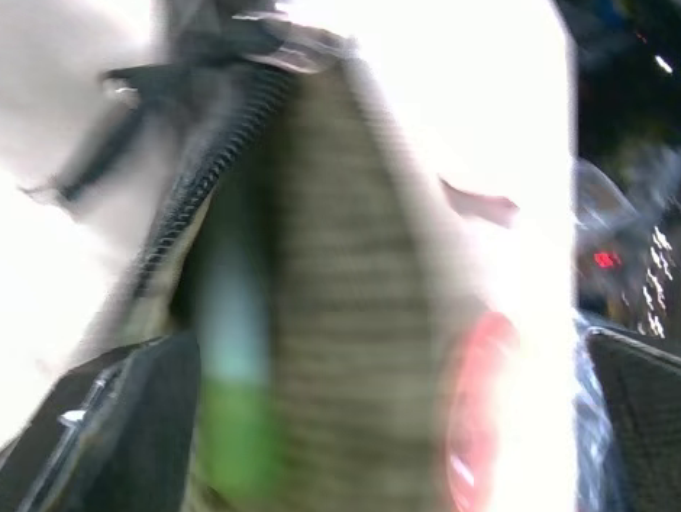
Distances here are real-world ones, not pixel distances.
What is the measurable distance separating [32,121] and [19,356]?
72 mm

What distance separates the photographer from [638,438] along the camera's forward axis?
85 mm

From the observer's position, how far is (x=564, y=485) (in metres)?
0.393

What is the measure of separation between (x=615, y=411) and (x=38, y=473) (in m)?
0.085

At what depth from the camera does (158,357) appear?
0.264ft

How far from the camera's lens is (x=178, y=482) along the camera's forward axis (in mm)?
86

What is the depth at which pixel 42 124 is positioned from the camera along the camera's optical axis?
175 millimetres

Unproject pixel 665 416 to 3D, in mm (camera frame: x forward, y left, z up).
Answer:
(78, -45, -23)

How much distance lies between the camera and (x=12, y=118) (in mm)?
170

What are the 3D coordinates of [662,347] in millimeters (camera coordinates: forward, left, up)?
(84, -48, -14)

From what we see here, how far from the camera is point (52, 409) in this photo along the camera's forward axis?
0.213 feet

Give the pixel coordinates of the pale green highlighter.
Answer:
(232, 403)

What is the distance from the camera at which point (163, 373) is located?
0.265ft
